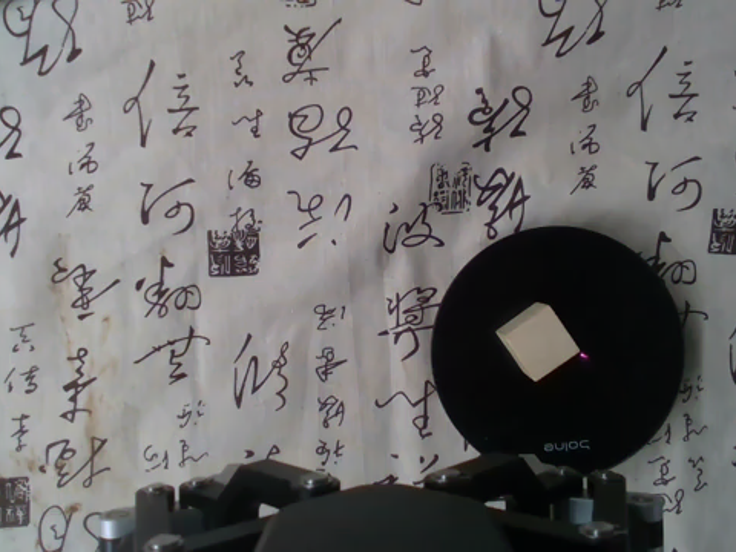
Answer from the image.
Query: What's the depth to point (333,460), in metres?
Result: Point (333,460) appears at a camera distance of 0.426 metres.
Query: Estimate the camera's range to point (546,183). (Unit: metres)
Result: The camera is separated from point (546,183) by 0.418 metres.
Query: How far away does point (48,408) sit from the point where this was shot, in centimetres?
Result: Point (48,408) sits 42.8 centimetres from the camera.
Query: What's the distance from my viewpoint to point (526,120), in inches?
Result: The z-distance from the camera to point (526,120) is 16.3 inches.
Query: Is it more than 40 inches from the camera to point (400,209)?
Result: no
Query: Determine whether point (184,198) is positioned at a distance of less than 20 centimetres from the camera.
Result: no
